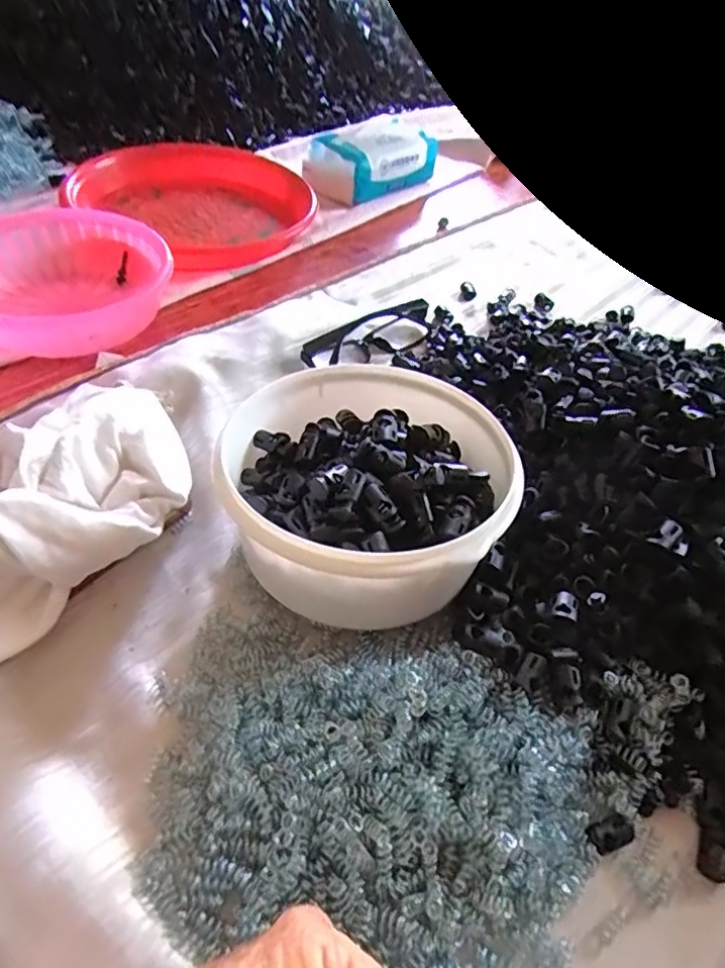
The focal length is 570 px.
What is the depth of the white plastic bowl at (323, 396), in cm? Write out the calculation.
Edges: (213, 481), (525, 481)
Real span: about 18.4 cm
Apparent span = 525 - 213 = 312 px
Depth = focal length * real span / apparent span = 570 * 18.4 / 312 = 33.6 cm
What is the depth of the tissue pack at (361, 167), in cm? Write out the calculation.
Edges: (302, 176), (437, 143)
Real span: about 17.0 cm
Apparent span = sqrt((437 - 302)^2 + (176 - 143)^2) = 139 px
Depth = focal length * real span / apparent span = 570 * 17.0 / 139 = 69.7 cm
